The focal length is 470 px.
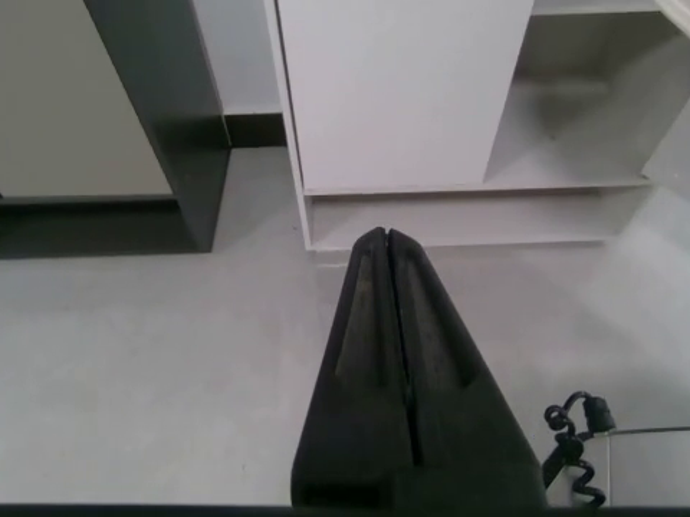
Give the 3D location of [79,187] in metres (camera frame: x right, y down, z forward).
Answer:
(-0.386, -0.103, 0.682)

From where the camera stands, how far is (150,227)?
796mm

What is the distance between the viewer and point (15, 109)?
577 mm

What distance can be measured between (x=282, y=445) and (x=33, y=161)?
52.0cm

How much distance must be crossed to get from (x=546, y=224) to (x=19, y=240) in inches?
35.97

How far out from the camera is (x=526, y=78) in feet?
2.682

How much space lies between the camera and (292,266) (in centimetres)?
81.7

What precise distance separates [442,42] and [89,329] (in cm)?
66.8

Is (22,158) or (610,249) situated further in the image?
(610,249)

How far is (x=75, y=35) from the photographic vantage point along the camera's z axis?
19.91 inches

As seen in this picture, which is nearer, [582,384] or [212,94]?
[582,384]

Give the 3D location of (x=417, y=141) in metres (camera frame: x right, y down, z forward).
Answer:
(0.097, -0.159, 0.644)

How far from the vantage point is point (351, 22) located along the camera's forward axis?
1.673ft

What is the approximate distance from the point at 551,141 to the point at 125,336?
2.445ft

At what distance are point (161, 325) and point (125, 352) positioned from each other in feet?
0.217

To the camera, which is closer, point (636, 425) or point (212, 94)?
point (636, 425)

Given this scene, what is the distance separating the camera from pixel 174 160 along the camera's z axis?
2.226 ft

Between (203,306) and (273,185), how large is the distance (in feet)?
0.904

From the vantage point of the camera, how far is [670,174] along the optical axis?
0.662 m

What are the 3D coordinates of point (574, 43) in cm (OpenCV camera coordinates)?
(38.9, -36.6, 79.9)

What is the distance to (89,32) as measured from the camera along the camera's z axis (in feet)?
1.654
